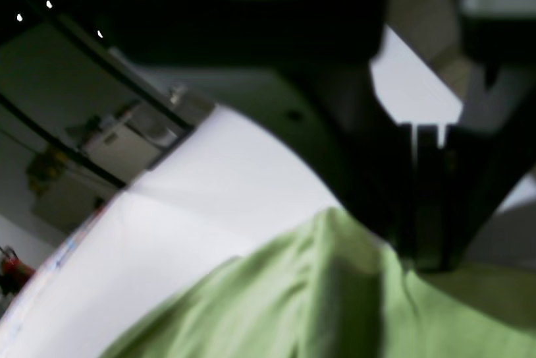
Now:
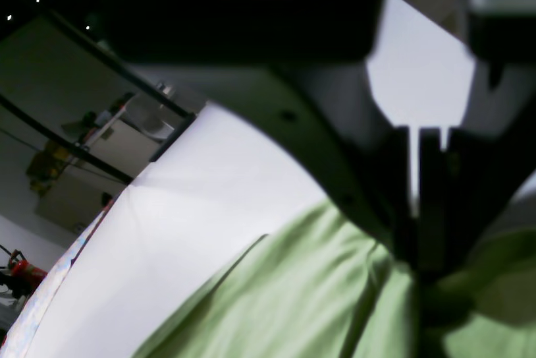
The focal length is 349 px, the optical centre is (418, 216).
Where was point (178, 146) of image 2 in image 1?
[175, 156]
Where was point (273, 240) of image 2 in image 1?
[242, 264]
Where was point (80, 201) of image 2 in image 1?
[76, 203]
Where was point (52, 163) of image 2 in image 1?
[52, 164]
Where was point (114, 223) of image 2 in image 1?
[102, 229]
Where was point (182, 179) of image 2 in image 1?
[173, 188]
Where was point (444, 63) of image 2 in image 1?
[423, 97]
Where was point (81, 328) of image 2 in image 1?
[60, 332]
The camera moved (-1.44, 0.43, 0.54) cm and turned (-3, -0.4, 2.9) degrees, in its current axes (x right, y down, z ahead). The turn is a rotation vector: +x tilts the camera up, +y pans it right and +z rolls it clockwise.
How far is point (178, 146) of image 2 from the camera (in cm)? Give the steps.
In image 1: (175, 156)
Lens distortion: small
Without the rotation = (175, 156) rotated by (3, 0.4, -2.9) degrees = (173, 150)
Parallax in x = 173 - 178 = -5 px, too small to triangulate
Estimated depth: about 71.9 cm
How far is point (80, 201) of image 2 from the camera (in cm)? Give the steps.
In image 1: (76, 203)
Lens distortion: small
Without the rotation = (76, 203) rotated by (3, 0.4, -2.9) degrees = (79, 202)
Parallax in x = 79 - 80 = -1 px, too small to triangulate
Estimated depth: about 313.1 cm
